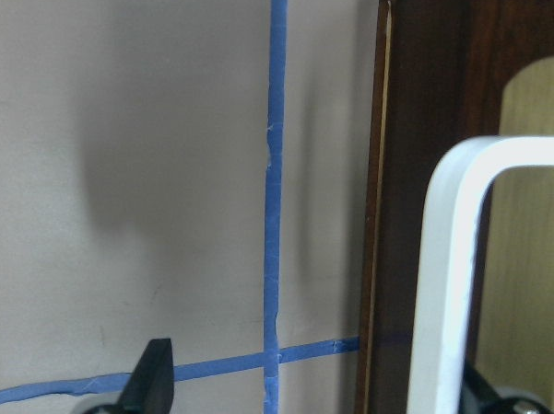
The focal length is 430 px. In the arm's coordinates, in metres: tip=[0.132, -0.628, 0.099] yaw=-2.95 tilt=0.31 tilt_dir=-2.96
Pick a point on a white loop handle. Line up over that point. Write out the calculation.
White loop handle: at (448, 277)
Going straight down, the gripper lands at: (230, 271)
Offset right in the picture: about 0.042 m
Offset up in the picture: about 0.032 m
Picture right, in the arm's axes = (cos(yaw), sin(yaw)) = (cos(-2.95), sin(-2.95)) = (-0.982, -0.190)
Picture up, in the arm's axes = (-sin(yaw), cos(yaw)) = (0.190, -0.982)
Move = offset right * picture right + offset up * picture up = 0.042 * (-0.982, -0.190) + 0.032 * (0.190, -0.982) = (-0.035, -0.039) m
Target = tip + move = (0.132, -0.628) + (-0.035, -0.039) = (0.097, -0.667) m
Distance to move = sqrt((-0.035)^2 + (-0.039)^2) = 0.052 m
Lined up before moving (within 0.02 m)? 0.052 >= 0.02, so no
